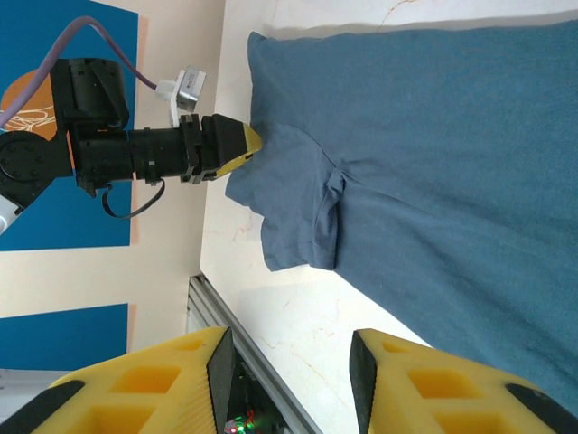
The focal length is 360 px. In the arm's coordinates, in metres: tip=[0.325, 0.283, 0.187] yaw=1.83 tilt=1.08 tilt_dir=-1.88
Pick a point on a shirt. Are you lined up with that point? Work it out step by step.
Shirt: at (434, 135)
Going straight down, the gripper lands at: (569, 287)
Offset right in the image ≈ -0.078 m
Offset up in the image ≈ 0.097 m
Image right, in the arm's axes = (cos(yaw), sin(yaw)) = (cos(1.83), sin(1.83)) = (-0.256, 0.967)
Image up, in the arm's axes = (-sin(yaw), cos(yaw)) = (-0.967, -0.256)
Move = offset right × image right + offset up × image up = -0.078 × (-0.256, 0.967) + 0.097 × (-0.967, -0.256) = (-0.074, -0.100) m
Target = tip + move = (0.325, 0.283) + (-0.074, -0.100) = (0.251, 0.183) m
Length of the move = √((-0.074)² + (-0.100)²) = 0.124 m
Lined up (within 0.02 m)? 0.124 ≥ 0.02, so no
